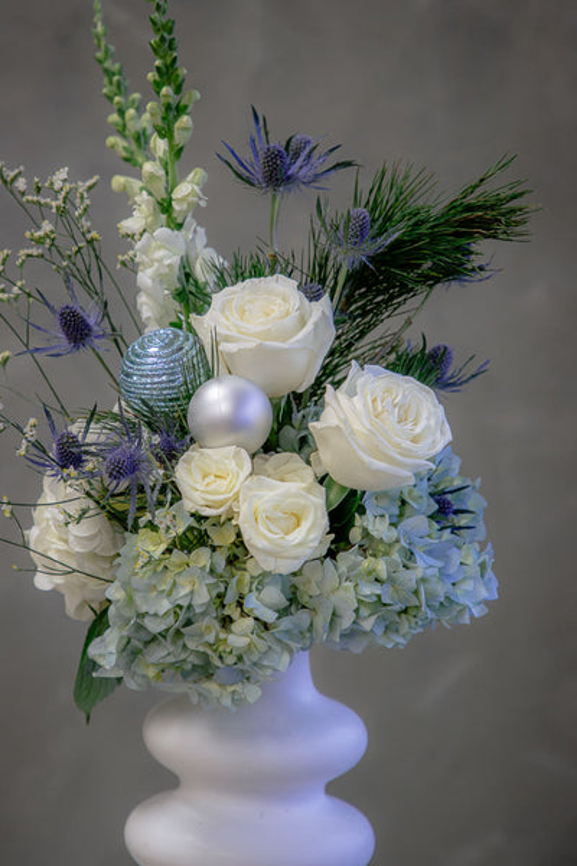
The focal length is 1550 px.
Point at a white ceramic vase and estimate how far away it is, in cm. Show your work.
Position in the image: (253, 783)
Edge pixels: (131, 814), (362, 754)
Apparent size = sqrt((362 - 131)^2 + (814 - 754)^2) = 239 px
Physical size ≈ 14.4 cm
Depth = focal length * physical size / apparent size = 1550 * 14.4 / 239 = 93.4 cm
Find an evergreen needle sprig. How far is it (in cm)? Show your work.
Position in the image: (413, 251)
Edge pixels: (315, 384), (511, 162)
Apparent size = sqrt((511 - 315)^2 + (384 - 162)^2) = 296 px
Physical size ≈ 18.9 cm
Depth = focal length * physical size / apparent size = 1550 * 18.9 / 296 = 99.0 cm
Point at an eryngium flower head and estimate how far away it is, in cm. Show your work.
Position in the image: (282, 162)
Edge pixels: (217, 155), (352, 165)
Apparent size = sqrt((352 - 217)^2 + (165 - 155)^2) = 135 px
Physical size ≈ 8.5 cm
Depth = focal length * physical size / apparent size = 1550 * 8.5 / 135 = 97.6 cm
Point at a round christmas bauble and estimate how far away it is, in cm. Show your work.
Position in the image: (162, 374)
Edge pixels: (137, 414), (188, 332)
Apparent size = sqrt((188 - 137)^2 + (414 - 332)^2) = 97 px
Physical size ≈ 5.8 cm
Depth = focal length * physical size / apparent size = 1550 * 5.8 / 97 = 92.7 cm
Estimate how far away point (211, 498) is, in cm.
86.8
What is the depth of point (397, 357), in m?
0.99
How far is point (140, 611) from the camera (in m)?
0.88
